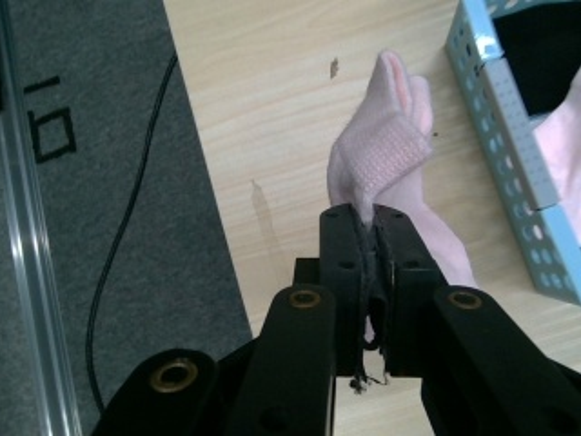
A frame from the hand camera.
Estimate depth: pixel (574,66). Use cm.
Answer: Approximately 25.4 centimeters
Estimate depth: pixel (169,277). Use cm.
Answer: Approximately 95.5 centimeters
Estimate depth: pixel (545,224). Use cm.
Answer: Approximately 18.0 centimeters
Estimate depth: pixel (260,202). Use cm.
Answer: Approximately 29.0 centimeters
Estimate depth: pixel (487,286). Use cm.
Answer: Approximately 25.7 centimeters
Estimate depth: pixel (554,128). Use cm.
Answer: Approximately 24.3 centimeters
